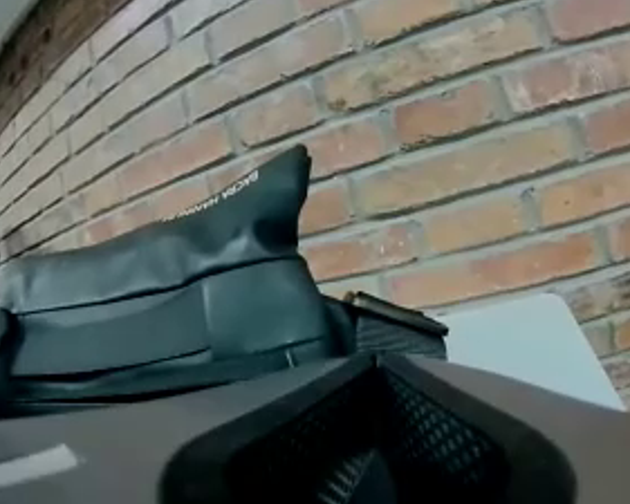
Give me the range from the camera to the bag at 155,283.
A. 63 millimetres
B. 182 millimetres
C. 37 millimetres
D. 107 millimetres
B.
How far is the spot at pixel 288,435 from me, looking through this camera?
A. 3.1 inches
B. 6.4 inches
A.
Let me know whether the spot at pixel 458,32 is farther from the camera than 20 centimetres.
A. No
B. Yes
B.
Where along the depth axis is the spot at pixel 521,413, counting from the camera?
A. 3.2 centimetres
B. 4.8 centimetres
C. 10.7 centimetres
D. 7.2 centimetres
D.
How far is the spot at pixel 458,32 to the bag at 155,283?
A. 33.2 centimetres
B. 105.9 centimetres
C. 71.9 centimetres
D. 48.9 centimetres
A.
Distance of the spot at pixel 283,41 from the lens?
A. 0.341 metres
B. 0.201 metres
A.
